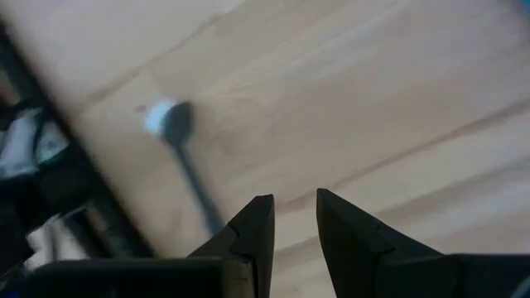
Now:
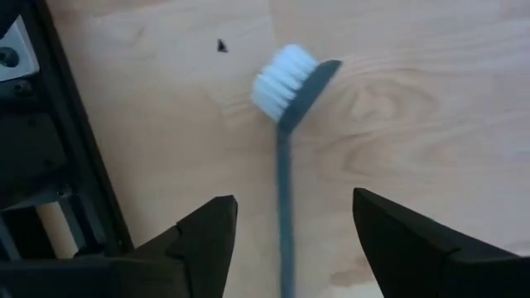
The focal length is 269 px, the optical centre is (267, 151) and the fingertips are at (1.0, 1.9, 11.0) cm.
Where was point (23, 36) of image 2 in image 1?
[55, 132]
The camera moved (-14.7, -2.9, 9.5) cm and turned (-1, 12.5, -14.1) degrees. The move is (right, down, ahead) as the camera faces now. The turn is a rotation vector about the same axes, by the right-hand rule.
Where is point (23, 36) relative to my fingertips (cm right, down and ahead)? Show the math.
In image 1: (55, 132)
Lens distortion: small
Without the rotation = (55, 132) rotated by (1, -12.5, 14.1) degrees = (-47, 51)
Shift in x = -47 - 23 = -70 px
Pixels from centre = -47 - 267 = -314 px
Depth = (focal length · move right - pixels from centre · move ahead) / shift = (269 · (-14.7) - (-314) · 9.5) / (-70) = (-3954.3 - (-2983)) / (-70) = -971.3 / (-70) = 13.9 cm
Right of the camera ≈ -12.7 cm
Down from the camera ≈ -6.1 cm
From the fingertips = (right, down, depth) - fingertips = (-12.7, -6.1, 13.9) - (1.0, 1.9, 11.0) = (-13.7, -8.0, 2.9) cm
Between the fingers? no
